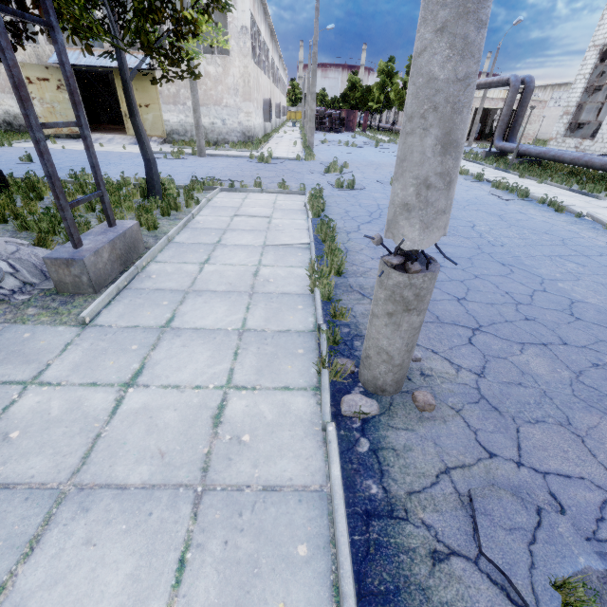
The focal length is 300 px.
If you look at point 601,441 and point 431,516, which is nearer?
point 431,516

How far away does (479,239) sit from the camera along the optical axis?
7559 mm

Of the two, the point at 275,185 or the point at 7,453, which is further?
the point at 275,185

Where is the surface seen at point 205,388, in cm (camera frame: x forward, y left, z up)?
(317, 103, -89)

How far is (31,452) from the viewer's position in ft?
8.24

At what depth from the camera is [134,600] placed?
5.88 feet

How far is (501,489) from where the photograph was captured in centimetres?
233

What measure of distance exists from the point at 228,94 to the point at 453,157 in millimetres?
24330

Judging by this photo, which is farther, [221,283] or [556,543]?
[221,283]

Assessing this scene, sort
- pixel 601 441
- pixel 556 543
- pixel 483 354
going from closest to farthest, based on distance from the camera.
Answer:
pixel 556 543 → pixel 601 441 → pixel 483 354

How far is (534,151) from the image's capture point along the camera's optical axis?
61.0 feet

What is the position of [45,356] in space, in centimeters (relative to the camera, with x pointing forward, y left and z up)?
(346, 295, -60)

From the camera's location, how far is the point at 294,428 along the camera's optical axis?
9.25 ft

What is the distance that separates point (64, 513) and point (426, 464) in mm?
2774

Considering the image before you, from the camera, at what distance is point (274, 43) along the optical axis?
39188 millimetres

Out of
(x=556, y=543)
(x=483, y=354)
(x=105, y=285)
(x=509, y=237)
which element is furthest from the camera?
(x=509, y=237)

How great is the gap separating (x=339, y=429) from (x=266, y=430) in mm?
669

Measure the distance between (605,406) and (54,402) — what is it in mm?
5610

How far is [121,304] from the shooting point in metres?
4.40

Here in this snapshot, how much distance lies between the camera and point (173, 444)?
2.63 m

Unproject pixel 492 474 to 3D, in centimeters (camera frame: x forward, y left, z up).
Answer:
(253, -158, -143)

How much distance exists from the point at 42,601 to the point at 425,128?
150 inches

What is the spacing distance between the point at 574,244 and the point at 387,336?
7850 millimetres
